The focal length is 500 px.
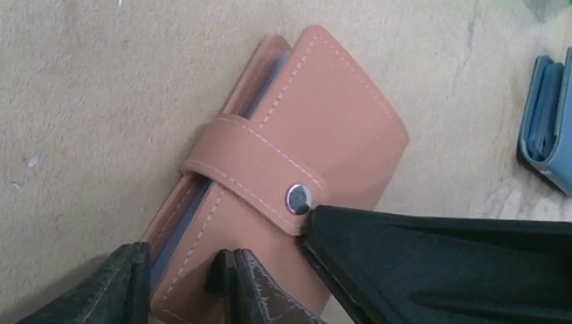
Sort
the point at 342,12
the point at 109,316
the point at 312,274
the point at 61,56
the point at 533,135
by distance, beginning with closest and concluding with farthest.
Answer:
the point at 109,316 < the point at 61,56 < the point at 312,274 < the point at 342,12 < the point at 533,135

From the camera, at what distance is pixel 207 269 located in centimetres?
15.2

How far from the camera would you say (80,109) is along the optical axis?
0.456ft

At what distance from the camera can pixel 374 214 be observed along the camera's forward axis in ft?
0.512

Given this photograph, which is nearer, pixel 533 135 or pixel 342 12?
pixel 342 12

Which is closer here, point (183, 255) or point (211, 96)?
point (183, 255)

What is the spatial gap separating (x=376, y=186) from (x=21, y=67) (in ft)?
0.444

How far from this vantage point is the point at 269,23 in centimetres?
18.8

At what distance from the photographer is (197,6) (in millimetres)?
165

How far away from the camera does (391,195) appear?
24.8cm

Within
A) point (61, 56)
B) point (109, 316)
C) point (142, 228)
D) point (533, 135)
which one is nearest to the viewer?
point (109, 316)

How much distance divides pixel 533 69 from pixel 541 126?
39 millimetres

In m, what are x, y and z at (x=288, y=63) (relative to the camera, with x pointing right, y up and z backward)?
(0.000, 0.033, -0.172)

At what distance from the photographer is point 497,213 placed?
326 millimetres

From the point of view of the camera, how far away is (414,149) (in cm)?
25.9

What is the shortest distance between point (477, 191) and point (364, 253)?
0.583ft

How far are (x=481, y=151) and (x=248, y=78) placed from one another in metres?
0.177

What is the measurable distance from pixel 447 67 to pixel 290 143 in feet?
0.451

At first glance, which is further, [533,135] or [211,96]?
[533,135]

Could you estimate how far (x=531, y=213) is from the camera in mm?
361

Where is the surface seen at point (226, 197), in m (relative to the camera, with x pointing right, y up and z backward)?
(-0.019, -0.011, -0.152)

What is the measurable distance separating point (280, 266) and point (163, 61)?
77 millimetres

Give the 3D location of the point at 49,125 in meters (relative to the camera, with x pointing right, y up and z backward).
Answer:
(-0.066, 0.010, -0.133)
